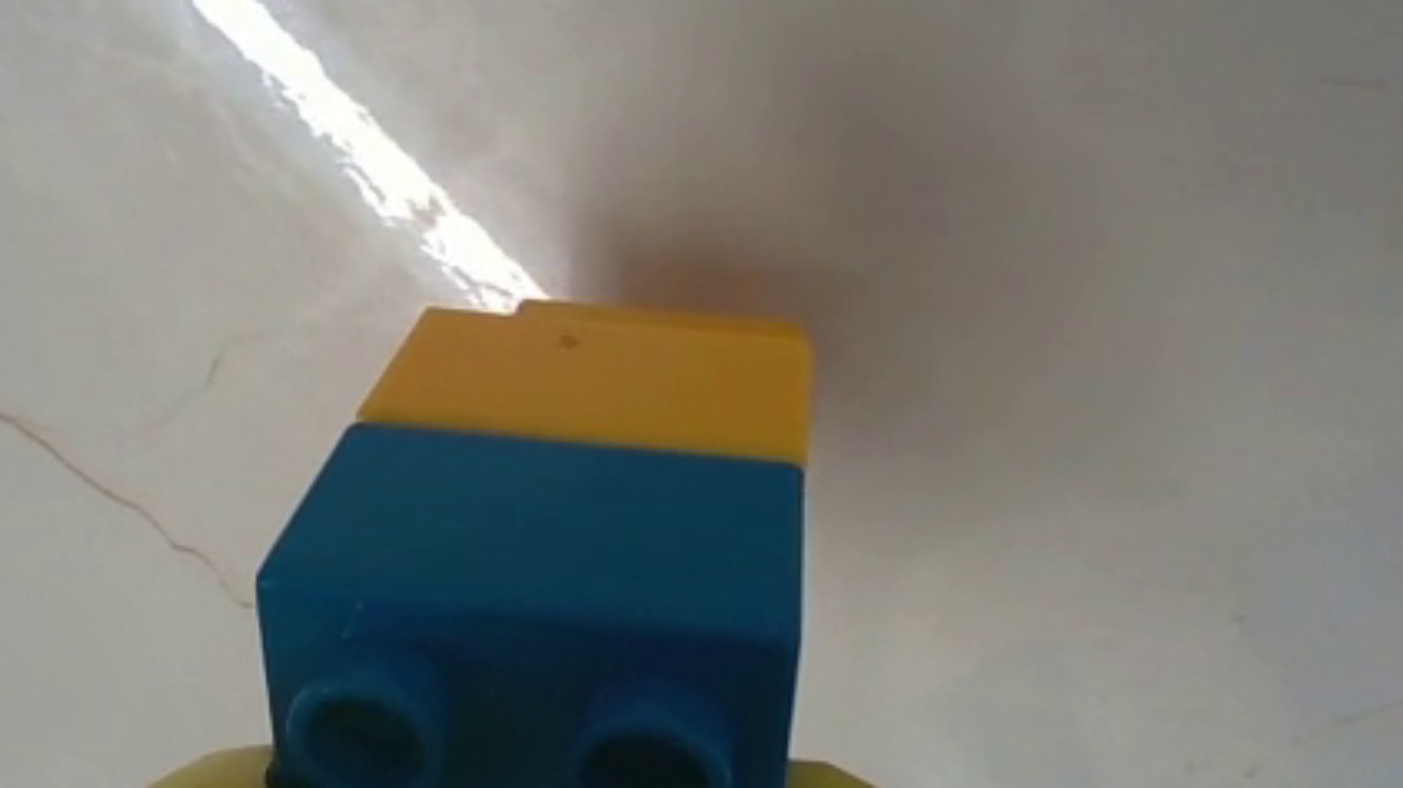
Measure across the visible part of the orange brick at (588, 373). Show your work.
Actual size ≈ 3.1 cm
Endpoints: (396, 354), (810, 396)
Size in the image = √((810 - 396)² + (396 - 354)²) = 416 px
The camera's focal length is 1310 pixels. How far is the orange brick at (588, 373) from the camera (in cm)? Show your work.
Distance from the camera = focal length · actual size / size in the image = 1310 · 3.1 / 416 = 9.8 cm
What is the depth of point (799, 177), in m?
0.153
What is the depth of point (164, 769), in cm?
22.0
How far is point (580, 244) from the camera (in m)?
0.162
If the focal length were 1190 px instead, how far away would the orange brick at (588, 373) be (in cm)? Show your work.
Distance from the camera = focal length · actual size / size in the image = 1190 · 3.1 / 416 = 8.9 cm
